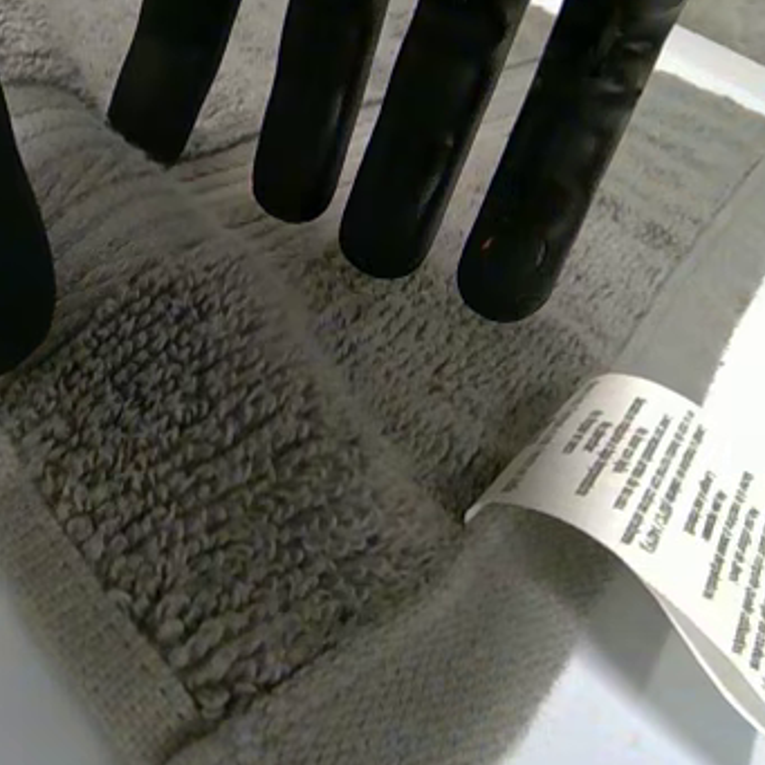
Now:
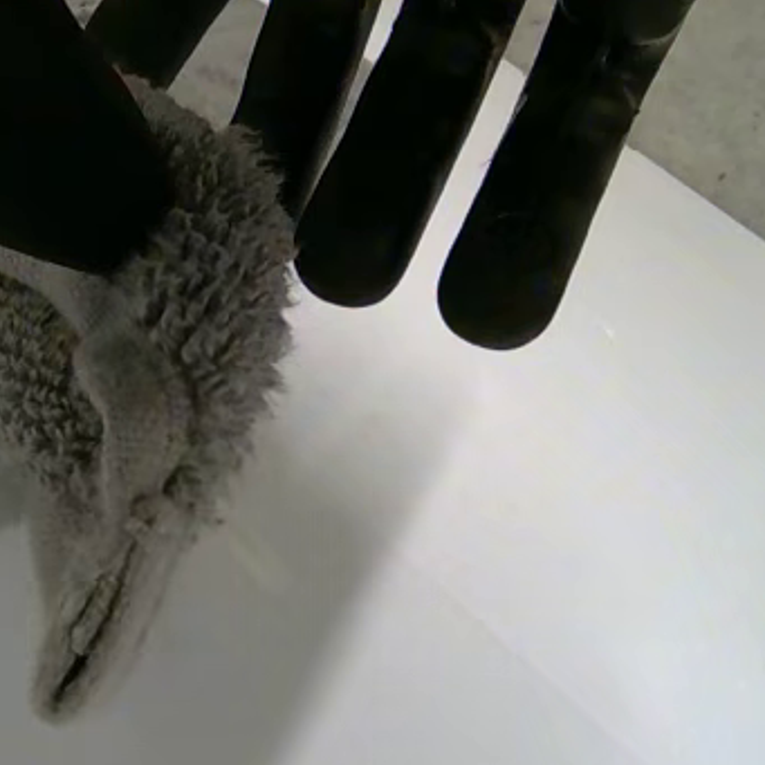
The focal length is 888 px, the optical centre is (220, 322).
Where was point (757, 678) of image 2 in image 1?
out of view
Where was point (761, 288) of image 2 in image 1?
out of view
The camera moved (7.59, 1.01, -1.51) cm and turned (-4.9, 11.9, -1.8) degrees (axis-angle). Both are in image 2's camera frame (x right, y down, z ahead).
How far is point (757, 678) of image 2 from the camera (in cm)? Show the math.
Match in image 1: out of view, so can't triangulate
Depth ≈ 20.6 cm
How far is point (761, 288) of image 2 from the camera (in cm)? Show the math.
Match in image 1: out of view, so can't triangulate
Depth ≈ 48.6 cm
